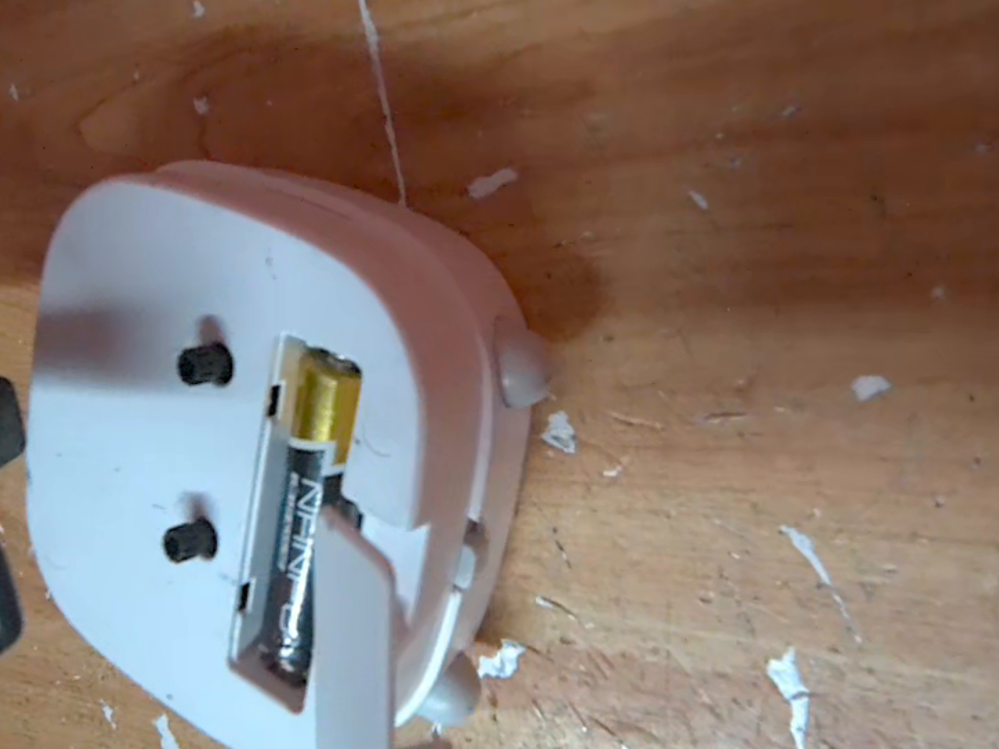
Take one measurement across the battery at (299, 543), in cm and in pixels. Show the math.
Actual size ~ 5.5 cm
Edge pixels: (283, 678), (324, 351)
Apparent size = sqrt((324 - 283)**2 + (678 - 351)**2) = 330 px
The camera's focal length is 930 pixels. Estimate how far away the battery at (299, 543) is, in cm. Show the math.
Distance from the camera = focal length * actual size / apparent size = 930 * 5.5 / 330 = 15.5 cm
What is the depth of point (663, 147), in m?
0.151
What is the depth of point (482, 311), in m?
0.153
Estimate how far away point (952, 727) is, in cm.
13.9
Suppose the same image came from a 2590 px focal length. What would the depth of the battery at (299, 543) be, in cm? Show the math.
Distance from the camera = focal length * actual size / apparent size = 2590 * 5.5 / 330 = 43.2 cm
